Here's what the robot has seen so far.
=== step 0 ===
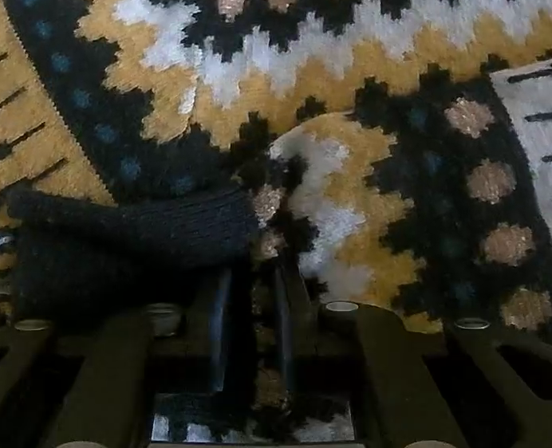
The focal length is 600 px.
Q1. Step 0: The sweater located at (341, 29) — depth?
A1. Approximately 0.151 metres.

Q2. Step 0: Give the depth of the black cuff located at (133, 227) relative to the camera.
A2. Approximately 0.127 metres.

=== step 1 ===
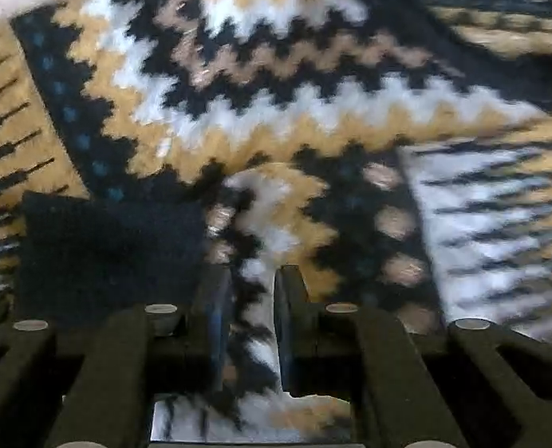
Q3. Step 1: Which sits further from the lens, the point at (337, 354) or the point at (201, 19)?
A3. The point at (201, 19).

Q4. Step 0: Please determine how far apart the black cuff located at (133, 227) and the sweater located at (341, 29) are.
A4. Approximately 0.076 metres.

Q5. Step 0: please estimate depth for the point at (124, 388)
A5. Approximately 0.077 metres.

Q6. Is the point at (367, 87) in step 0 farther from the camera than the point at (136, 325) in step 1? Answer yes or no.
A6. Yes.

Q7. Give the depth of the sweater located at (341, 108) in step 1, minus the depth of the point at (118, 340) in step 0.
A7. 0.123 metres.

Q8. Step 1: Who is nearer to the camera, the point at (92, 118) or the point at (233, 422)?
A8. The point at (233, 422).

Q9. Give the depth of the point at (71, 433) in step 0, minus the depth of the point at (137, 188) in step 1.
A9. -0.132 metres.

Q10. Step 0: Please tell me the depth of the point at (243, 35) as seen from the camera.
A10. Approximately 0.152 metres.

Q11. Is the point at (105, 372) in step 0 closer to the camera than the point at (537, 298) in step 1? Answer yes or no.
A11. Yes.

